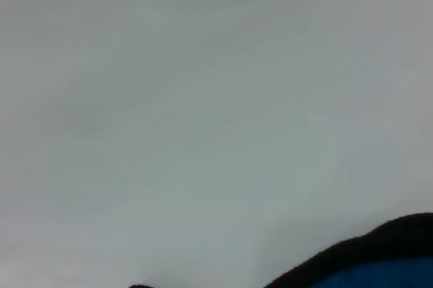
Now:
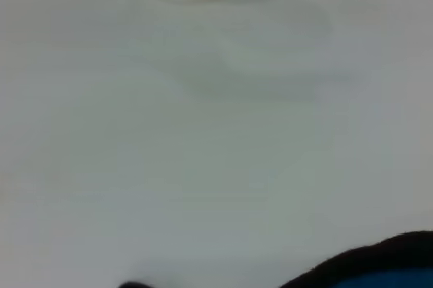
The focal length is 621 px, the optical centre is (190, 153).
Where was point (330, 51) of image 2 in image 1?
out of view
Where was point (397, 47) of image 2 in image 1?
out of view
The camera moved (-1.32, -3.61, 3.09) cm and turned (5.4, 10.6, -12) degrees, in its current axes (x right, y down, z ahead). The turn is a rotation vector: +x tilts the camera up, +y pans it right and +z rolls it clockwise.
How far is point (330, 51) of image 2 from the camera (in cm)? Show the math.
Match in image 1: out of view, so can't triangulate
Depth ≈ 35.5 cm
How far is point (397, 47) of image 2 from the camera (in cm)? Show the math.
Match in image 1: out of view, so can't triangulate
Depth ≈ 36.2 cm
